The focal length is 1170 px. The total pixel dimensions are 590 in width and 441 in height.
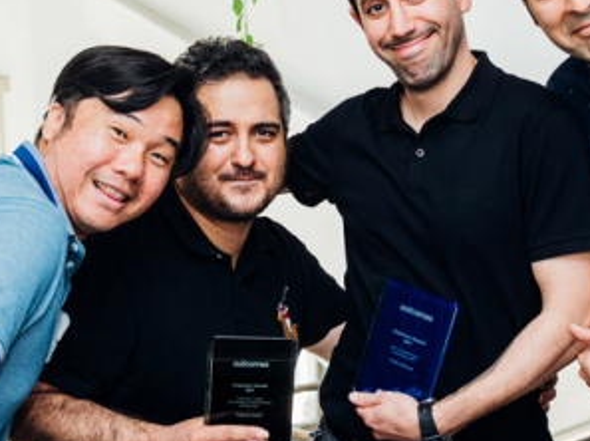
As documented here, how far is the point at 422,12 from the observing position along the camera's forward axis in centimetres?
192

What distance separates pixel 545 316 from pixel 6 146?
25.7 feet

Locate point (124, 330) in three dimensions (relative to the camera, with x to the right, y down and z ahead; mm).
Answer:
(-282, 181, 1949)

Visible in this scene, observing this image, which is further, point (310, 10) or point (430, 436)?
point (310, 10)

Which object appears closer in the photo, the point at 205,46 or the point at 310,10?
the point at 205,46

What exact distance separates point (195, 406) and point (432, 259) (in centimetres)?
47

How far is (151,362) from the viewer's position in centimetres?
196

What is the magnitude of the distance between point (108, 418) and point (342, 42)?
109 inches

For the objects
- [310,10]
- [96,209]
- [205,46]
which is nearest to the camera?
[96,209]

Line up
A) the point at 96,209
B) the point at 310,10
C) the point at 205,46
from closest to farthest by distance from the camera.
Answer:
the point at 96,209 < the point at 205,46 < the point at 310,10

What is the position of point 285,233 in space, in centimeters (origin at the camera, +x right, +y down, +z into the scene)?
(-2, 2, 221)

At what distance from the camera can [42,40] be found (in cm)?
768

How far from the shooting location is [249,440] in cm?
180

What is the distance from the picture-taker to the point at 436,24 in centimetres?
192

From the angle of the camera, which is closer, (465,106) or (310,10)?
(465,106)

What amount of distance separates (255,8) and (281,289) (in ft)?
10.6

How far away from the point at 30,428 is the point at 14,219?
495mm

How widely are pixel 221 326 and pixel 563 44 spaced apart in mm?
737

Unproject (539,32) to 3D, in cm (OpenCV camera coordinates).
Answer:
(68, -53, 323)

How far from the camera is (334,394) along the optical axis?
206cm

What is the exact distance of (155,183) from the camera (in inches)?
72.5

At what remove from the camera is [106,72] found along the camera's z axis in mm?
1815

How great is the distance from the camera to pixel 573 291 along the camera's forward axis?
1.81 m
